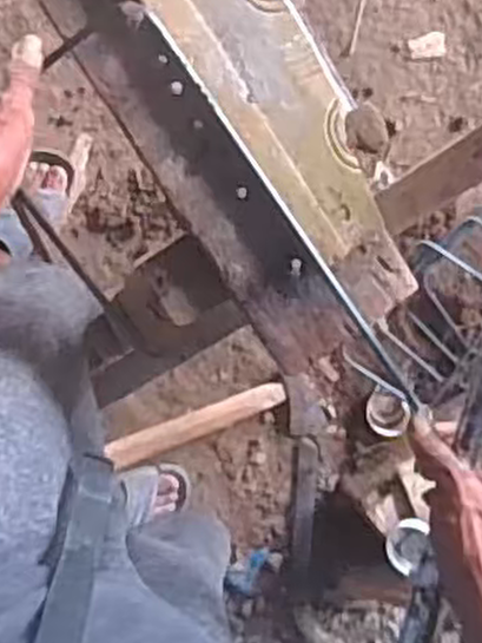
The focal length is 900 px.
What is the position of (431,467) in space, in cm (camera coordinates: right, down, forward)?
(12.6, 9.5, 60.0)

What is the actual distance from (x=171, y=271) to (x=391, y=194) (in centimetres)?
17.7

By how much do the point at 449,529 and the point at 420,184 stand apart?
250mm

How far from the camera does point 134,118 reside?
60.5 centimetres

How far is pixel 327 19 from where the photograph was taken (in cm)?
136.5

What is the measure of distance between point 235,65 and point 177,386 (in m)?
0.937

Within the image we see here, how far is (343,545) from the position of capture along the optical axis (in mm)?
1597

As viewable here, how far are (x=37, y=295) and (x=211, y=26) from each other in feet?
1.150

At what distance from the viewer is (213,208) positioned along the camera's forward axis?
24.43 inches

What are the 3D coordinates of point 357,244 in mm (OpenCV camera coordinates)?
(83, -55, 638)

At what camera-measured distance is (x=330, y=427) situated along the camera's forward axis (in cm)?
154.1

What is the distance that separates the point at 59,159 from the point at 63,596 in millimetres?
967

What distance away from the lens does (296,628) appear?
1637mm

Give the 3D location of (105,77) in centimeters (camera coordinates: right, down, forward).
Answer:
(-9.0, -16.3, 59.3)

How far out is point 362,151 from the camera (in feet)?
2.064

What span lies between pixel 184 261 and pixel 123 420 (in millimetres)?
859

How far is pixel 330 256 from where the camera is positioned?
2.041 feet

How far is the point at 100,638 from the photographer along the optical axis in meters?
0.470
